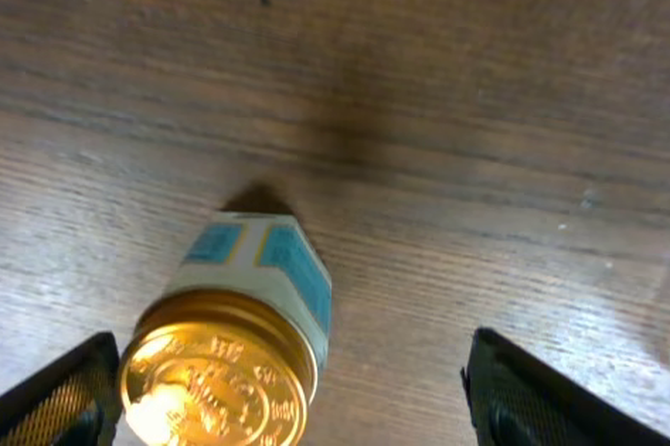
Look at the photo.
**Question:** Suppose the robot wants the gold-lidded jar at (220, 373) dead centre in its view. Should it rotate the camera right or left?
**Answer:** left

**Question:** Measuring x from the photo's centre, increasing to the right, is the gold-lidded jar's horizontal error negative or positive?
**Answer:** negative

